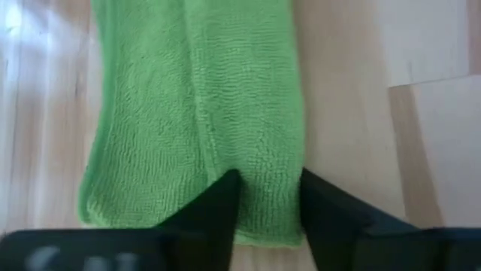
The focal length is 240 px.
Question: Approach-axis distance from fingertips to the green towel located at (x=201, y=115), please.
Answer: 1.3 cm

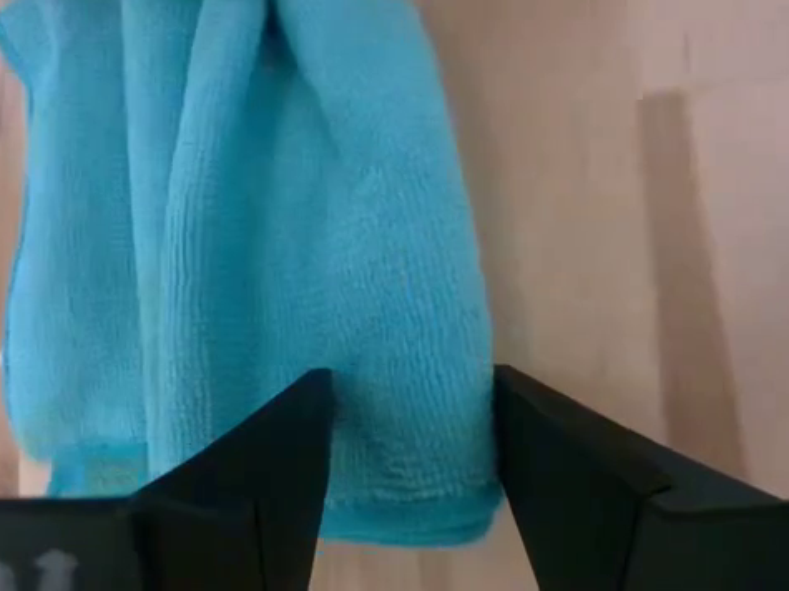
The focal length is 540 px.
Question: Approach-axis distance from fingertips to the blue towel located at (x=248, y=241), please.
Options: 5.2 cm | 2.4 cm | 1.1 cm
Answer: 2.4 cm

